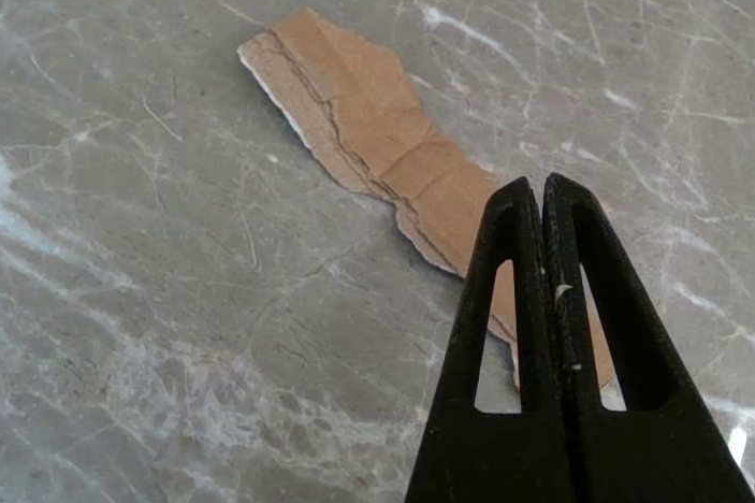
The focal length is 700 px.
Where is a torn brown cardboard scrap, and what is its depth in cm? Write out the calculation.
Position in the image: (333, 78)
Edges: (333, 175), (420, 104)
Size in pixels = √((420 − 333)² + (175 − 104)²) = 112 px
True size ≈ 3.1 cm
Depth = focal length × true size ÷ size in pixels = 700 × 3.1 ÷ 112 = 19.4 cm
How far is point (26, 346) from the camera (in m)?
0.142
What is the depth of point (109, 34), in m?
0.174
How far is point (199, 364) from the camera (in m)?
0.150
